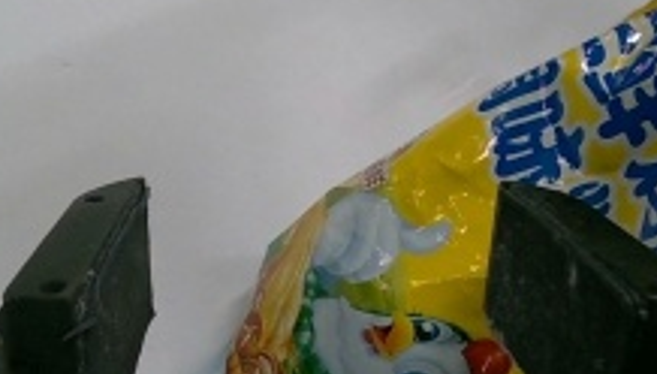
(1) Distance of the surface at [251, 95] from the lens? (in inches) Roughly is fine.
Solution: The surface at [251, 95] appears at a camera distance of 11 in.
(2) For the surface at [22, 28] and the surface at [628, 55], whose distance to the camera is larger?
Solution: Ranking the surface at [22, 28] and the surface at [628, 55] by depth, the farther comes out as the surface at [22, 28].
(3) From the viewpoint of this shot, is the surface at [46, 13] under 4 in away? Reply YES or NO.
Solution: NO
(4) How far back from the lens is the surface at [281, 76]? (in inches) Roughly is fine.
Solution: The camera's distance to the surface at [281, 76] comes out to 12 in.
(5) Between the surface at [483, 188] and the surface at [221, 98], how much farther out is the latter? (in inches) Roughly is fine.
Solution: Along the optical axis, the surface at [221, 98] lies beyond the surface at [483, 188] by 5 in.
